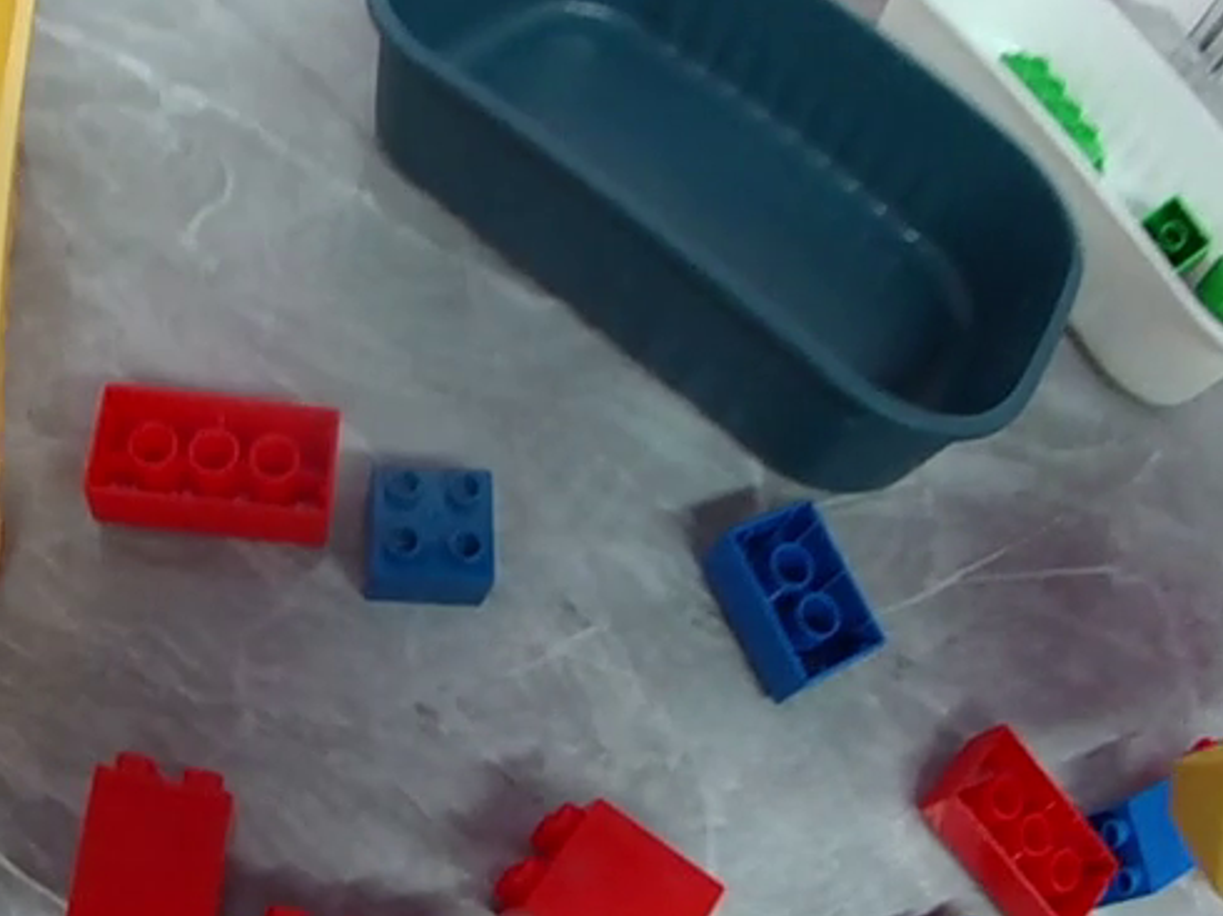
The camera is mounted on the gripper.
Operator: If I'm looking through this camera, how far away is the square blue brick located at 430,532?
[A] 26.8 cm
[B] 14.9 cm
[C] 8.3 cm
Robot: A
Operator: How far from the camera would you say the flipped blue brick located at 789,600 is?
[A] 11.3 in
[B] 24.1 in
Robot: A
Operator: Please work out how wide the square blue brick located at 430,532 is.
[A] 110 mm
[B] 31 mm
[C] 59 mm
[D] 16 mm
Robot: B
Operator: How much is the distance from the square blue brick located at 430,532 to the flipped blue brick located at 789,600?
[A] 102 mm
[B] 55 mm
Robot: A
